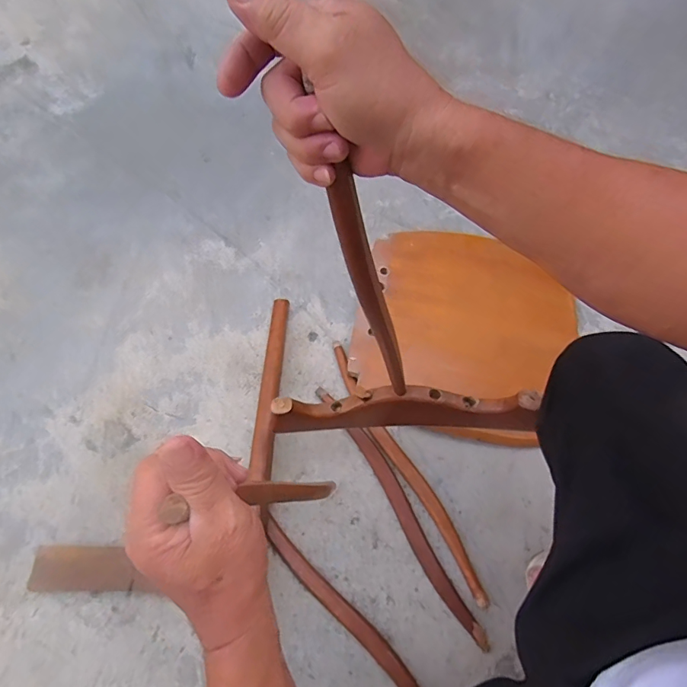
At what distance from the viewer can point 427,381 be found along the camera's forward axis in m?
0.836

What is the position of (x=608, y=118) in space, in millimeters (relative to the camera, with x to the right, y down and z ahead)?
(746, -632, 1266)

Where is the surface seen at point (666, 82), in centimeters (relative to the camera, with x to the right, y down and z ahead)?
(96.0, -77.7, 134.1)

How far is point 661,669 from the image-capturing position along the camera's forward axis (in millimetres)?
279

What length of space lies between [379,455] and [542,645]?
0.391 m

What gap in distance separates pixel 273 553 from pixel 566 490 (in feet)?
1.474

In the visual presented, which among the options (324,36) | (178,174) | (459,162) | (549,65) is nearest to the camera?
(324,36)

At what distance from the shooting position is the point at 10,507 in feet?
2.435

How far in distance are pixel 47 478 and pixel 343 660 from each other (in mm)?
564

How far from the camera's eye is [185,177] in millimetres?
1101

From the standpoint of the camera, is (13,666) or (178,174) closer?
(13,666)

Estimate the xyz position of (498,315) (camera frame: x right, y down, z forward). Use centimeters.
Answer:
(30.7, -5.5, 89.1)

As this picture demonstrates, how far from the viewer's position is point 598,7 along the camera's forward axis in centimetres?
153.5

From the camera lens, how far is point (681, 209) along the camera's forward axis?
0.252 m

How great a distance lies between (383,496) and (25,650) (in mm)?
568

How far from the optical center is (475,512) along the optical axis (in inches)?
29.25

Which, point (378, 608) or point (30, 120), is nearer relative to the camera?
point (378, 608)

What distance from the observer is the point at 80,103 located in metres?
1.217

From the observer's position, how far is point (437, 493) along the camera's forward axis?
0.753 metres

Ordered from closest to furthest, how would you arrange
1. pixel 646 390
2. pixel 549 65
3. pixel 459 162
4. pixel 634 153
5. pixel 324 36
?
pixel 324 36, pixel 459 162, pixel 646 390, pixel 634 153, pixel 549 65

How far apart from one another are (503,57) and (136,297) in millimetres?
1279

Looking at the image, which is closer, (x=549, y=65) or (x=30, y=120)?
(x=30, y=120)

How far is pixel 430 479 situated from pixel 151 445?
0.489 m
